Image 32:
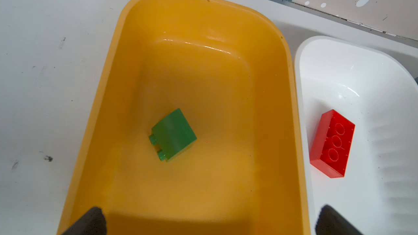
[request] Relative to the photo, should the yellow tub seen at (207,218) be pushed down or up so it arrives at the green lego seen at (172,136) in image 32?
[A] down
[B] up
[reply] [B]
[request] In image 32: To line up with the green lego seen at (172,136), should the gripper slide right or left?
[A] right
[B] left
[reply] [B]
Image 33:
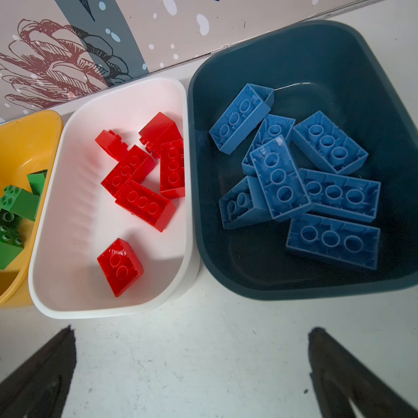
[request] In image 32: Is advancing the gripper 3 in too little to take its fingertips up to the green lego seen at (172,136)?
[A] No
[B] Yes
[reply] [B]
